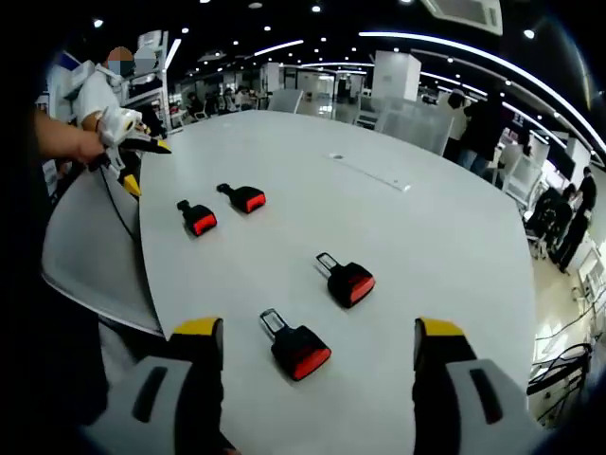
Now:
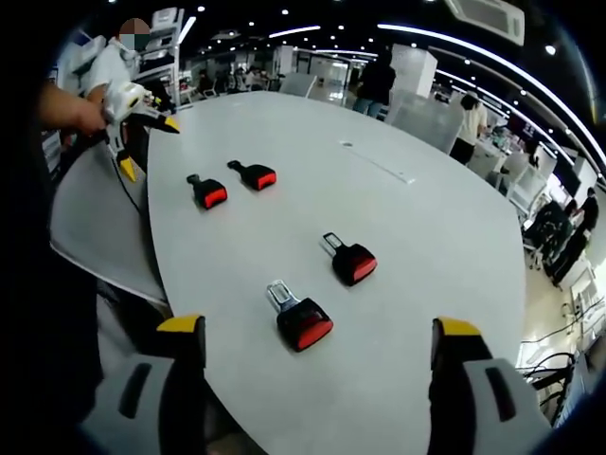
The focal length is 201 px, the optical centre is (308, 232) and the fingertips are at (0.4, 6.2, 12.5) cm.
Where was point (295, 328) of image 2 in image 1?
[291, 358]
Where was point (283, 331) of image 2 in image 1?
[279, 360]
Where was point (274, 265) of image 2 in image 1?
[266, 292]
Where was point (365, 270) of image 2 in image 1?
[362, 290]
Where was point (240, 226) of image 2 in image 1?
[231, 251]
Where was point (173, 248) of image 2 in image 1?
[165, 276]
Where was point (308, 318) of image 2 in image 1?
[303, 347]
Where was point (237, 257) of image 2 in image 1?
[228, 284]
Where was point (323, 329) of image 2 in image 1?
[320, 358]
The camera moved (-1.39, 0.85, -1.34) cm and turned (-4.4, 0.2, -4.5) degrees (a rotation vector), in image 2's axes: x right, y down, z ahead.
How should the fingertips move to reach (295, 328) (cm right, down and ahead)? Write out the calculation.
Match in image 1: (291, 358)
Lens distortion: too large to triangulate
Depth by eye ≈ 19.1 cm
Right of the camera ≈ -1.3 cm
Down from the camera ≈ 9.9 cm
From the fingertips = (right, down, depth) - fingertips = (-1.3, 9.9, 19.1) - (0.4, 6.2, 12.5) = (-1.7, 3.7, 6.6) cm
Between the fingers? no
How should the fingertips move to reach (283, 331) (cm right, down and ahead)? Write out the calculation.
Match in image 1: (279, 360)
Lens distortion: too large to triangulate
Depth by eye ≈ 19.8 cm
Right of the camera ≈ -2.8 cm
Down from the camera ≈ 10.7 cm
From the fingertips = (right, down, depth) - fingertips = (-2.8, 10.7, 19.8) - (0.4, 6.2, 12.5) = (-3.2, 4.5, 7.3) cm
Between the fingers? no
